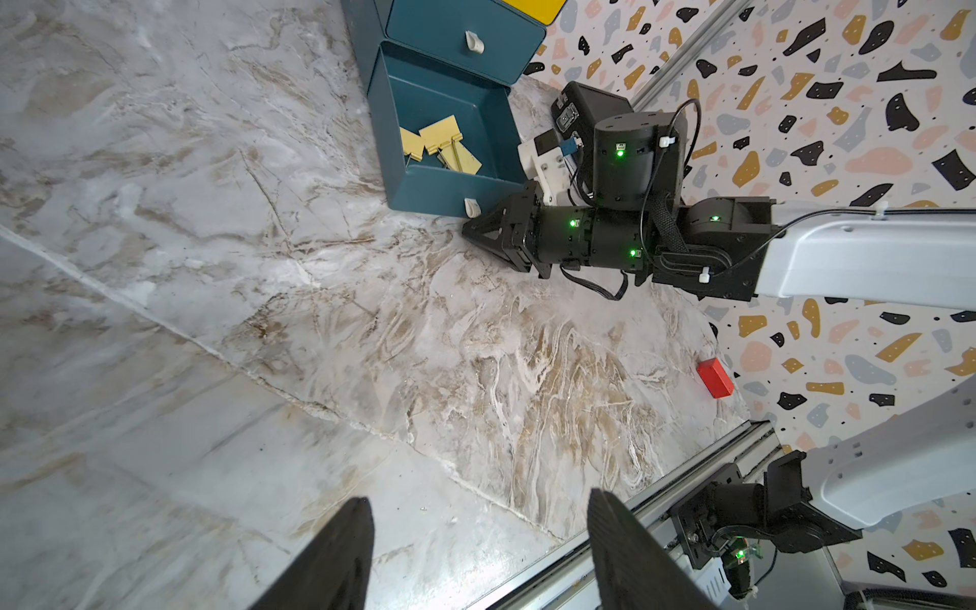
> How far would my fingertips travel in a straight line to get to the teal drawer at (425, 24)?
17.3 inches.
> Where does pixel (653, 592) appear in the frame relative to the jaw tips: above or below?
Below.
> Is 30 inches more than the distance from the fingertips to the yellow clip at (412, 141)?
Yes.
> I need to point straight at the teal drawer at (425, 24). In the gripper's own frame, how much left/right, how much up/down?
Left by 2.3 inches, up by 7.3 inches.
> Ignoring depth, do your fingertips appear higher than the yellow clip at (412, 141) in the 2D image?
No.
